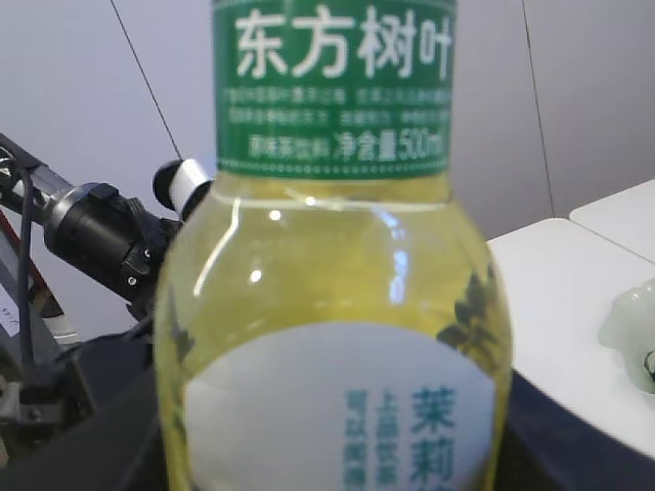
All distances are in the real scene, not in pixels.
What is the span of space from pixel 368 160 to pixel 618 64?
1473 millimetres

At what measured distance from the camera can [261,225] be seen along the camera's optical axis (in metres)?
0.072

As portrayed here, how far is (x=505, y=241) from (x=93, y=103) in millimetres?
915

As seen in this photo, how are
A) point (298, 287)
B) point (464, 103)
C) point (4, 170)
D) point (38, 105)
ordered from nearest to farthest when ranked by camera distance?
point (298, 287) → point (4, 170) → point (38, 105) → point (464, 103)

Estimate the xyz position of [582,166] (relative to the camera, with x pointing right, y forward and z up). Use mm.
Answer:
(686, 1373, 165)

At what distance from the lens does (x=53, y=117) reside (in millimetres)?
1114

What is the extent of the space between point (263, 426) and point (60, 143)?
1240 millimetres

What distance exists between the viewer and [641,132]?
1.377 m

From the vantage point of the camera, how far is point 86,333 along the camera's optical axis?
136.2 centimetres

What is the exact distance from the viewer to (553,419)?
76mm

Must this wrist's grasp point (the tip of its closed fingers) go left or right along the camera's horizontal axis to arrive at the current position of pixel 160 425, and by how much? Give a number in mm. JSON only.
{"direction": "left", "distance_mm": 24}

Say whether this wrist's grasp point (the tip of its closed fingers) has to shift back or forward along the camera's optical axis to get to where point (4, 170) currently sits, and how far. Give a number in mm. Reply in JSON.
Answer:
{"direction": "forward", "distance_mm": 281}

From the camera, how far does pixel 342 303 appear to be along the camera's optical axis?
0.067 metres

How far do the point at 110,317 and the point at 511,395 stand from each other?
1413 millimetres

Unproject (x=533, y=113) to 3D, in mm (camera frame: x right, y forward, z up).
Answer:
(518, 1283, 289)

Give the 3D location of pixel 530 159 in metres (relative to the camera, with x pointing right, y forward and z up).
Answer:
(0.529, 1.329, 0.179)

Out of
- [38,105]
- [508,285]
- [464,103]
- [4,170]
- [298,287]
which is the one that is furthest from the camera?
[464,103]

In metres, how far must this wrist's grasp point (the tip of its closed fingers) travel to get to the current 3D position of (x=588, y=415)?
0.508

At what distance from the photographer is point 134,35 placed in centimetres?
109.1

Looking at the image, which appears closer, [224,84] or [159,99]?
[224,84]

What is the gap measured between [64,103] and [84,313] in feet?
1.805

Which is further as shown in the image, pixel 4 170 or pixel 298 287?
pixel 4 170

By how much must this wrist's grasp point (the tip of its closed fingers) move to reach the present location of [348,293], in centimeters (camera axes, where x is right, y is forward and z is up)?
(0.4, -5.3, 1.7)

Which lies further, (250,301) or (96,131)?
(96,131)

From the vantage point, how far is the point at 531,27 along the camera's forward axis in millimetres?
1198

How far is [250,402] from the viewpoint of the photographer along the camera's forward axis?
67mm
